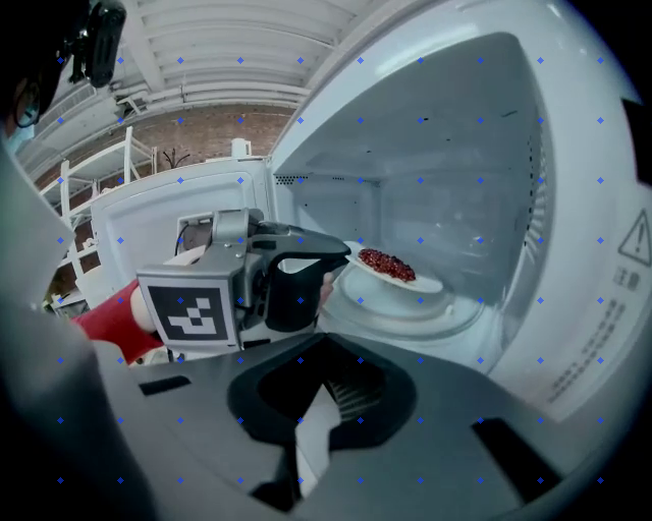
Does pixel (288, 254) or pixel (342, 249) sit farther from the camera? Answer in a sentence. Out of pixel (288, 254) and pixel (342, 249), the one further from the camera is pixel (342, 249).
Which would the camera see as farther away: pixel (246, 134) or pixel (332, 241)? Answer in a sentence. For pixel (246, 134) versus pixel (332, 241), the deeper object is pixel (246, 134).
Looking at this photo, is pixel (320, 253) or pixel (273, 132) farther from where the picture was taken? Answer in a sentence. In terms of distance to the camera, between pixel (320, 253) and pixel (273, 132) the larger belongs to pixel (273, 132).
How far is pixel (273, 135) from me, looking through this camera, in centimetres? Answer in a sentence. Pixel (273, 135) lies at roughly 165.7cm from the camera.
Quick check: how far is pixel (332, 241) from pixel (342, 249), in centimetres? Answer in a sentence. Taking depth into account, pixel (332, 241) and pixel (342, 249) are 1.4cm apart.
